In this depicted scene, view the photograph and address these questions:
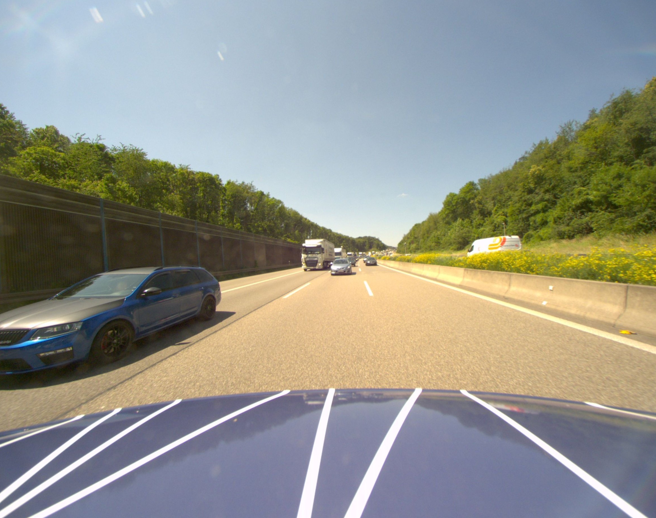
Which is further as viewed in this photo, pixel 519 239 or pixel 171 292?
pixel 519 239

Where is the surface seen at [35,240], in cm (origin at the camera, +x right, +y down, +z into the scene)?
(-1163, -74, 1041)

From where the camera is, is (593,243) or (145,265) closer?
(145,265)

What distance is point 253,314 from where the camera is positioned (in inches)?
314

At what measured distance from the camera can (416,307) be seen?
7.95m

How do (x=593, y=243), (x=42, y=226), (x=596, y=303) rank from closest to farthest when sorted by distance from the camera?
1. (x=596, y=303)
2. (x=42, y=226)
3. (x=593, y=243)

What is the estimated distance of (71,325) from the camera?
3735mm

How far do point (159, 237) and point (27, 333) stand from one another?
50.4 ft

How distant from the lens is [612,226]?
2851 cm

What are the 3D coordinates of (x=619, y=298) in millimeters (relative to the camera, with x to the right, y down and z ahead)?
(5584, 762, 4799)

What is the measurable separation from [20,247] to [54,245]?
113 cm

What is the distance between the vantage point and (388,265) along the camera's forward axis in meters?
37.8

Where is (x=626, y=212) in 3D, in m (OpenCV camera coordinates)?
(33.89, -5.21, 28.50)

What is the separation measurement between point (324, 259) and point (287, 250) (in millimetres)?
17317

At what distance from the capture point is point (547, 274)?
7.46 meters

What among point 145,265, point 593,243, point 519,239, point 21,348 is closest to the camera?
point 21,348

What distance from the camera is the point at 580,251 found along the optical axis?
89.1ft

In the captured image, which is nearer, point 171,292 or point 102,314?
point 102,314

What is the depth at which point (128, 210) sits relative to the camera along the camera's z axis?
48.7 feet

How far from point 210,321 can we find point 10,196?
400 inches

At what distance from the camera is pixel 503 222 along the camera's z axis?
6021cm

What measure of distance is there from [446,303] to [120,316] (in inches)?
330

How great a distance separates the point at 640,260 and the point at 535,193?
5656 cm
